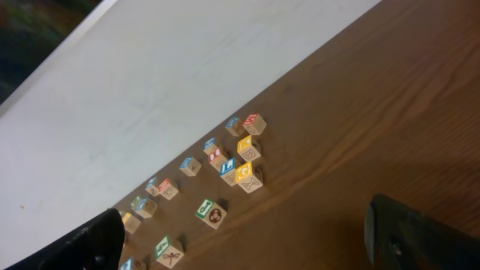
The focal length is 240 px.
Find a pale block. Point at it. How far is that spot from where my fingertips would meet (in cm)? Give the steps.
Where the fingertips would meet: at (237, 223), depth ≈ 9.5 cm
Pale block: at (249, 178), depth ≈ 35.6 cm
Forward = object depth - fingertip depth = 35.6 - 9.5 = 26.1 cm
Right of the fingertips ≈ 1.7 cm
Down from the fingertips ≈ 3.1 cm
Distance = √(forward² + right² + down²) = √(26.1² + 1.7² + 3.1²) = 26.3 cm
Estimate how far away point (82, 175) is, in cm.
66.4
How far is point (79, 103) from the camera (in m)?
0.572
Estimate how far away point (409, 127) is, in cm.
27.4
